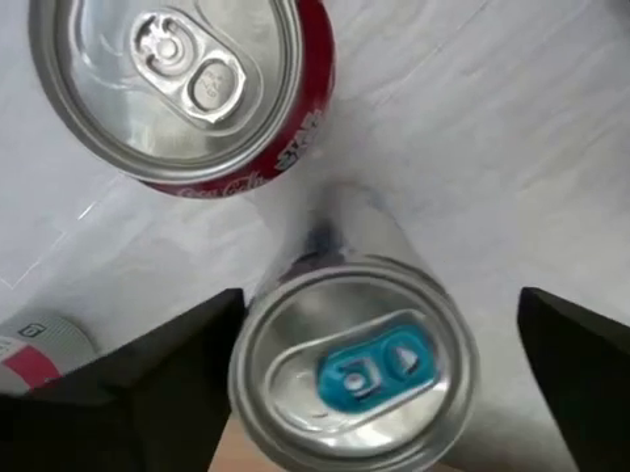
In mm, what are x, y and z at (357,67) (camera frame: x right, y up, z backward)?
(20, 78, -195)

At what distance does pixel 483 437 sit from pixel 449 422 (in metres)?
0.181

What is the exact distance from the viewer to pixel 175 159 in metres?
0.093

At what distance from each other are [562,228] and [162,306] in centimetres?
21.2

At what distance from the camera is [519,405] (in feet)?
0.760

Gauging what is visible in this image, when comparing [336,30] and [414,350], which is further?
[336,30]

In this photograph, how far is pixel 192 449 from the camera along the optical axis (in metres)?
0.076

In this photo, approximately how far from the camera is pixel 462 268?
214 millimetres

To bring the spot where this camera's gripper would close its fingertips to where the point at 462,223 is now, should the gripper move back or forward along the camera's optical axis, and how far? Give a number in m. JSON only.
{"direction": "forward", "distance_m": 0.100}

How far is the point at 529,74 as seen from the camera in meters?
0.188

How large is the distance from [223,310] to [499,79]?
170 mm

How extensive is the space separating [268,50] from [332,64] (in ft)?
0.060

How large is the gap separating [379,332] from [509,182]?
0.147m

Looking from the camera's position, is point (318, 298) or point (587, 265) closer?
point (318, 298)

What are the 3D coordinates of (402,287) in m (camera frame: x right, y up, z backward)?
(0.018, -0.011, -0.086)

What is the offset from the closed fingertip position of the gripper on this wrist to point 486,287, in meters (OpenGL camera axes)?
(0.071, -0.008, -0.108)

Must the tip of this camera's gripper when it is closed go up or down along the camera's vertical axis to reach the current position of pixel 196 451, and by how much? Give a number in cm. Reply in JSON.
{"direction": "down", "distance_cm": 2.0}

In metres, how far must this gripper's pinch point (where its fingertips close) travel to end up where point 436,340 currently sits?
0.022

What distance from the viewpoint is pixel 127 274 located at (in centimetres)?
23.1

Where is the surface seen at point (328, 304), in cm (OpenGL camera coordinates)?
(0.3, -1.4, -8.9)

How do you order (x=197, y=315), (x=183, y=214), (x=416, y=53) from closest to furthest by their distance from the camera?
(x=197, y=315) → (x=416, y=53) → (x=183, y=214)

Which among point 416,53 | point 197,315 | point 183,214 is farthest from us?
point 183,214

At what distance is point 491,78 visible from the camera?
0.624 feet

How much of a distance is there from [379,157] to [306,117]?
116 millimetres

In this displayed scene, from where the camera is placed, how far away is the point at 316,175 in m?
0.209

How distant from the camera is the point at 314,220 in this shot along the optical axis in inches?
8.45

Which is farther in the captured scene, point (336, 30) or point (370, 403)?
point (336, 30)
